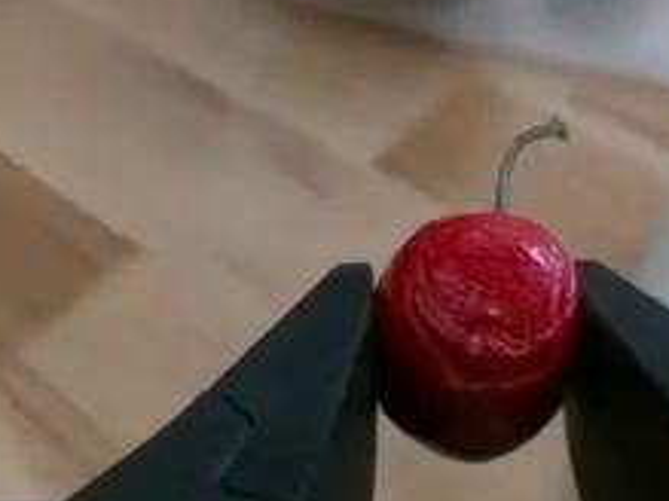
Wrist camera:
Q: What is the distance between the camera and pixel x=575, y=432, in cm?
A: It's about 10 centimeters away.
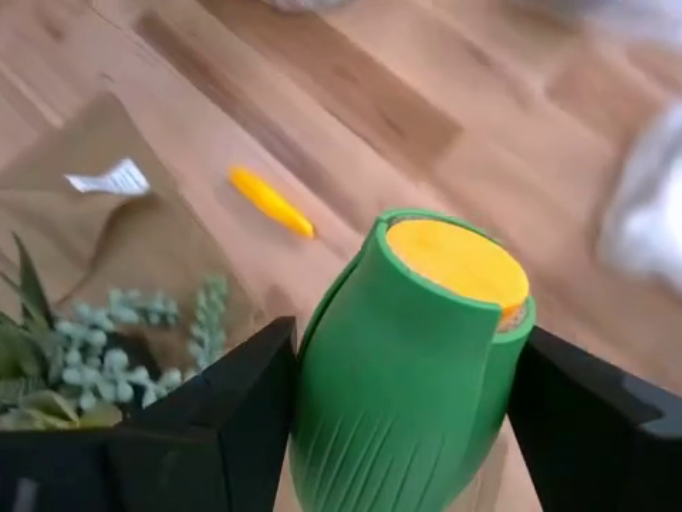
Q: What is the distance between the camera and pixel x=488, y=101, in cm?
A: It's about 27 centimeters away.
